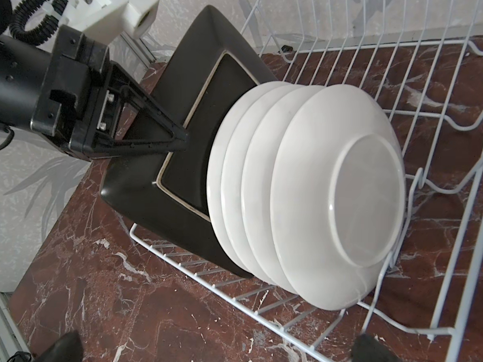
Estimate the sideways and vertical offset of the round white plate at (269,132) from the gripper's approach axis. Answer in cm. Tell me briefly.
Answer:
Go 5.1cm right and 2.3cm up.
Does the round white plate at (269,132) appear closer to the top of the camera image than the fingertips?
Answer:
Yes.
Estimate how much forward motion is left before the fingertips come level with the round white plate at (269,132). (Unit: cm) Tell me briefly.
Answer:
16.6cm in the pointing direction.
